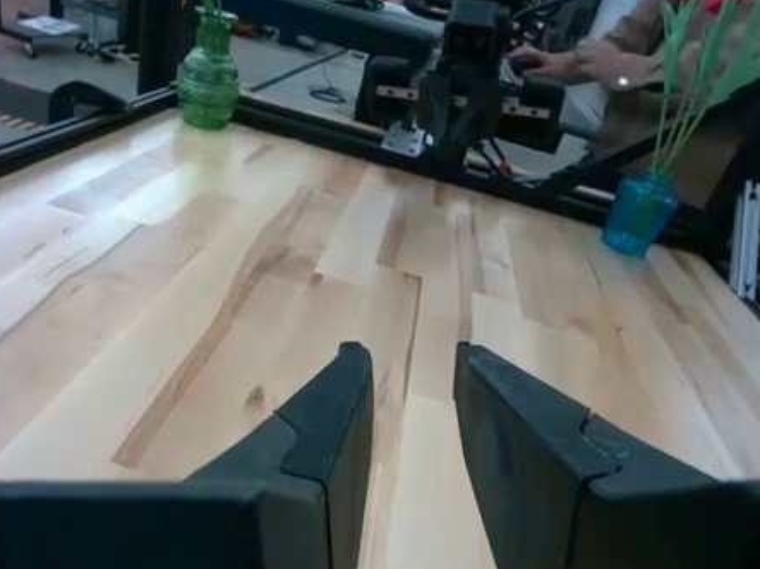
[request] Is the blue vase over 8 centimeters across? Write 1 for yes and 0 for no.
[reply] 0
[request] Which way sideways should the blue vase move so that it sits halfway across the photo horizontally?
[reply] left
[request] Work out the camera-relative left/right, up/down and forward/back move that takes the tan jacket at pixel column 711, row 161 to the spot where the blue vase at pixel column 645, row 203 is. (in centimeters) No need to be exact. Use signs: + is right and up and forward.
[reply] -12, -6, -7
